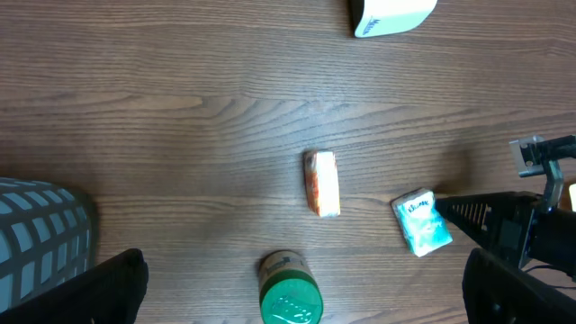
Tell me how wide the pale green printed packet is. For the pale green printed packet, the width is 5.1 centimetres.
